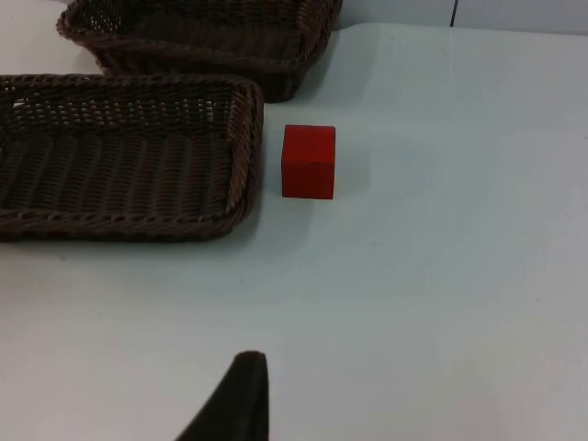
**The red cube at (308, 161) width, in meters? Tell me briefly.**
To fit around the red cube at (308, 161), the fingers should spread 0.047 m.

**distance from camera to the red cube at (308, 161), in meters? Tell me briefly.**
The z-distance from the camera to the red cube at (308, 161) is 0.488 m.

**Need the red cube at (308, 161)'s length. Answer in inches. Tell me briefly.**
The overall length of the red cube at (308, 161) works out to 2.6 in.

